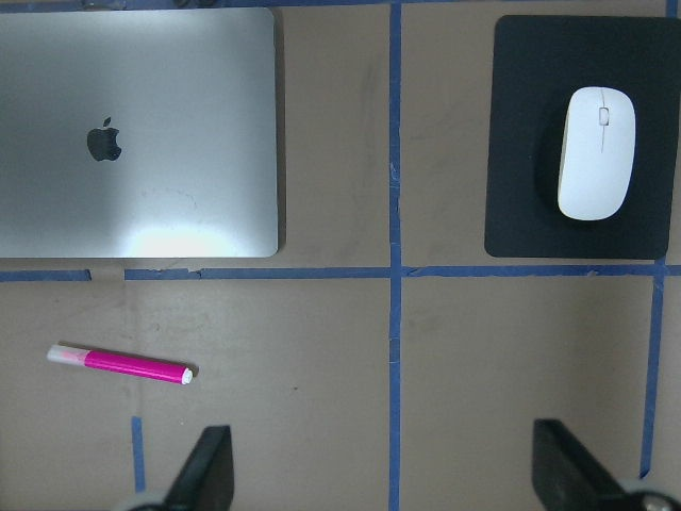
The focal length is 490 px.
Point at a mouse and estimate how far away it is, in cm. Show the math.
Location: (599, 135)
Edge pixels: (590, 220), (605, 87)
Size in pixels = √((605 - 590)² + (220 - 87)²) = 134 px
Actual size ≈ 10.9 cm
Distance from the camera = focal length × actual size / size in pixels = 490 × 10.9 / 134 = 39.9 cm
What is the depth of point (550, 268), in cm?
44.5
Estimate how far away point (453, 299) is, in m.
0.450
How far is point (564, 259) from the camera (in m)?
0.444
